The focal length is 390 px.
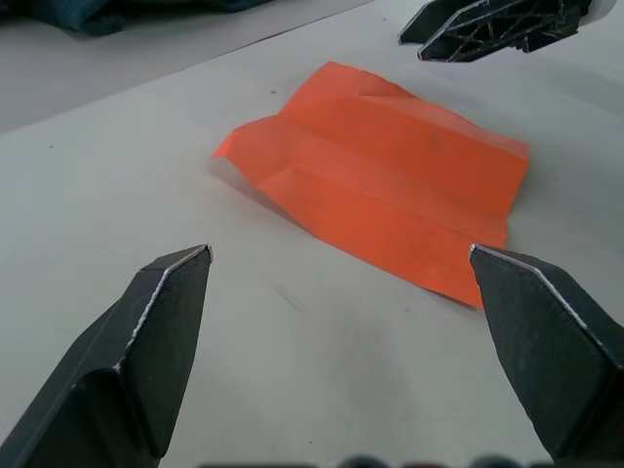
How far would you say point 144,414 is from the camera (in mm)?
62

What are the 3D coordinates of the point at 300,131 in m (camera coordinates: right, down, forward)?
(-0.007, -0.061, 0.230)

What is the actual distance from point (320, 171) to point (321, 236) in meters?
0.039

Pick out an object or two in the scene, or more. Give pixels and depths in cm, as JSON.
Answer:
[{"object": "sheet", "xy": [379, 190], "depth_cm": 20.3}]

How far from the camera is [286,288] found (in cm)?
16.6

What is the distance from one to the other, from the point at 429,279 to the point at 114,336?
141 mm

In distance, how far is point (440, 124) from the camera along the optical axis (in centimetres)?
23.5

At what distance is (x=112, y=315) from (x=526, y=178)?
0.242 metres

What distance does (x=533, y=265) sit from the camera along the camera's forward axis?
0.252 feet

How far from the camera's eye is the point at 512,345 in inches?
3.20

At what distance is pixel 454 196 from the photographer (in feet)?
0.696

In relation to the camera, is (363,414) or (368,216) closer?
(363,414)

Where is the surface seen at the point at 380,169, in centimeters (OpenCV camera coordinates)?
(3.8, -3.6, 21.7)

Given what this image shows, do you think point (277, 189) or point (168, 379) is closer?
point (168, 379)

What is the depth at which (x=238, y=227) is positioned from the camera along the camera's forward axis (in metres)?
0.185

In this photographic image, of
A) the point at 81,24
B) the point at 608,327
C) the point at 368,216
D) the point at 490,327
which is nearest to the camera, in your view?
the point at 608,327

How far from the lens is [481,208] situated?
20.8cm

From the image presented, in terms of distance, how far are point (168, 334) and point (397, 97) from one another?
227 mm
